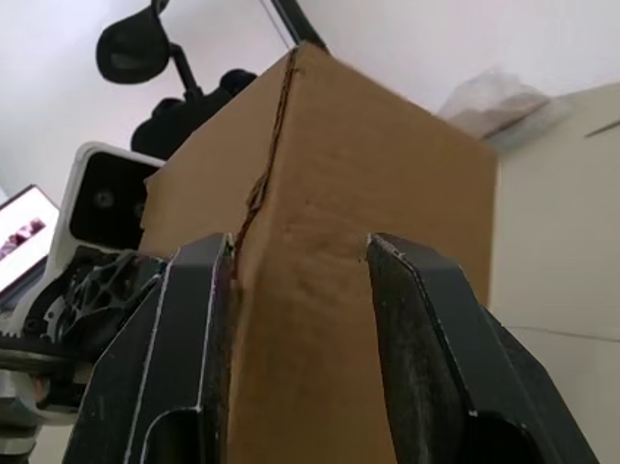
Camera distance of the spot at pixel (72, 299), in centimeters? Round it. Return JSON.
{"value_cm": 20}
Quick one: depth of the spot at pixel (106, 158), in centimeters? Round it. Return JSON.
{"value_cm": 24}
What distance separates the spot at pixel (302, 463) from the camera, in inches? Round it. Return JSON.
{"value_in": 4}
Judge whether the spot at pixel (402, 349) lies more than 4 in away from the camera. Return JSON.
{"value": false}
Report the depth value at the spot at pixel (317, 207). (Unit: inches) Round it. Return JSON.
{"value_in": 4}
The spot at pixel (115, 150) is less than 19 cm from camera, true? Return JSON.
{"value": false}
